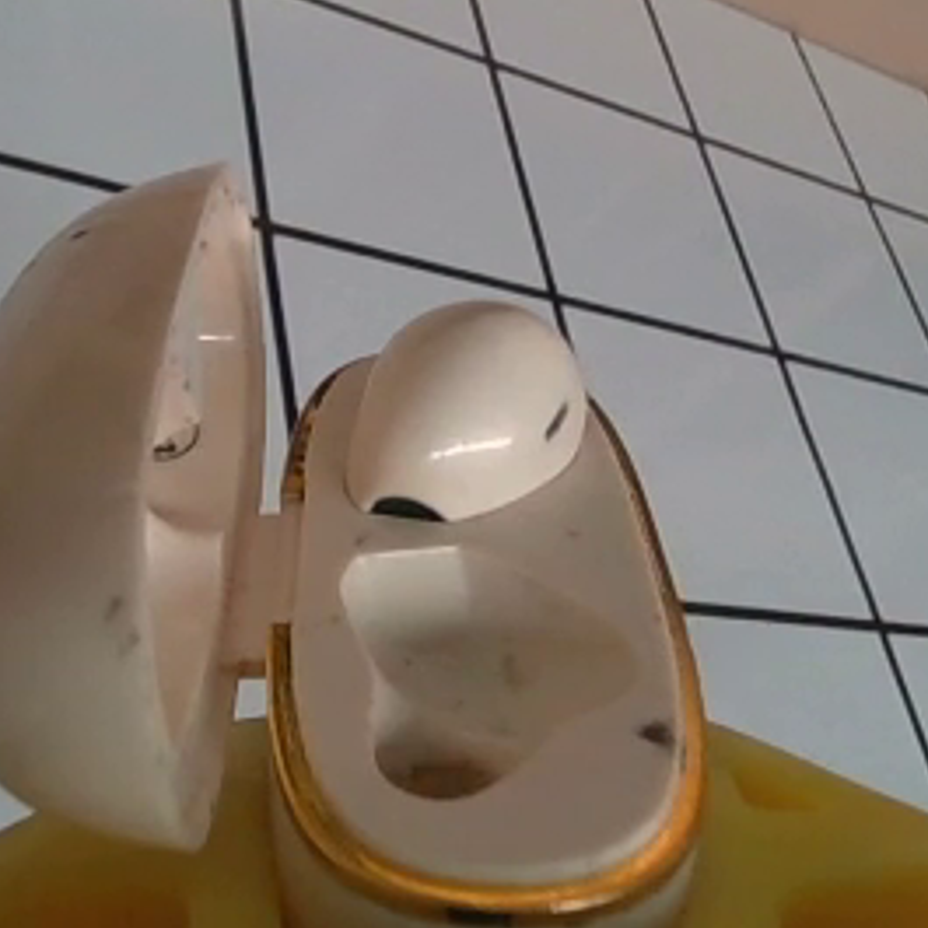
Operator: From the camera's view, which way should the earbud @ <478, 404> not be slid if it is meant to get closer to the lid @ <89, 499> sideways: right or left?
A) left
B) right
Robot: B
Operator: From this camera angle, which side of the lid should you search to find the earbud @ <478, 404>: left or right?
A) left
B) right
Robot: B
